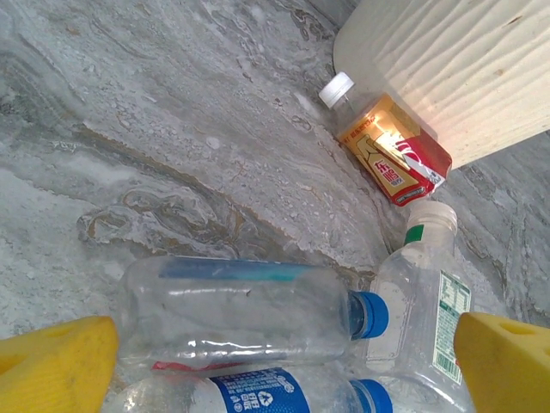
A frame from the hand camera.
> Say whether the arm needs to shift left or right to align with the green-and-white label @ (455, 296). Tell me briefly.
Looks like right.
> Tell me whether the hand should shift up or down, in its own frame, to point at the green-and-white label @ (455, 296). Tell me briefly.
It's down.
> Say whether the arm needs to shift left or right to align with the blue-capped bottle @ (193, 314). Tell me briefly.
Looks like left.
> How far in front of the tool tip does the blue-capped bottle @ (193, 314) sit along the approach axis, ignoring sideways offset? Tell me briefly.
The blue-capped bottle @ (193, 314): 1.9 inches.
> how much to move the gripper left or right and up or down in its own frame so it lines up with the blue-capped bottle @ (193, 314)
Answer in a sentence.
Move the gripper 1.6 inches to the left and 1.5 inches down.
